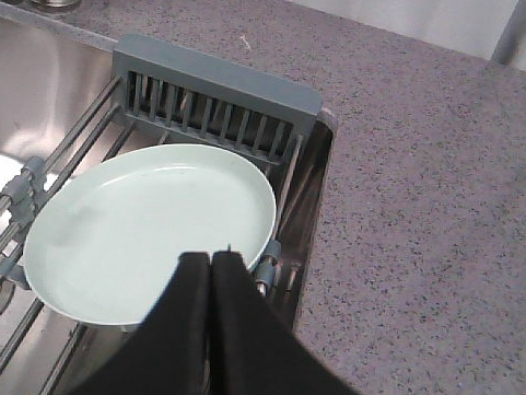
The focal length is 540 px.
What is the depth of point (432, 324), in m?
0.332
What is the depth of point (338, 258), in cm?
36.1
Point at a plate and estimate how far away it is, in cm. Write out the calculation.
Location: (107, 241)
Endpoints: (32, 287), (261, 173)
Size in pixels = √((261 − 32)² + (287 − 173)²) = 256 px
Physical size ≈ 18.2 cm
Distance = focal length × physical size / size in pixels = 540 × 18.2 / 256 = 38.4 cm
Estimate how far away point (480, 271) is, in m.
0.368
